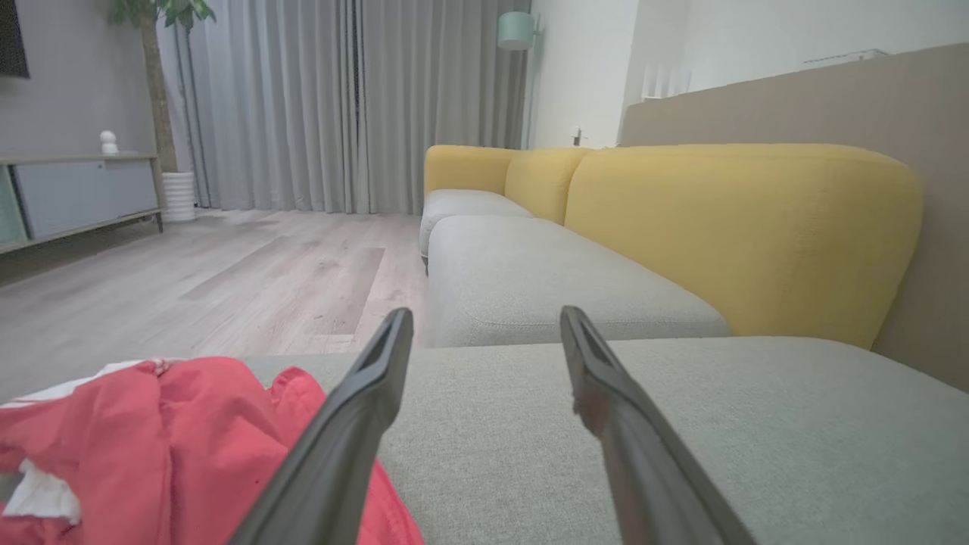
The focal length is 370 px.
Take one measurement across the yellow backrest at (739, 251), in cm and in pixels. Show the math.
True span ≈ 40.8 cm
Edge pixels: (731, 327), (751, 145)
Span in the image = √((751 − 731)² + (327 − 145)²) = 183 px
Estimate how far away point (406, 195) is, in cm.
355.9
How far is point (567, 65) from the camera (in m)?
2.449
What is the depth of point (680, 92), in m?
1.719
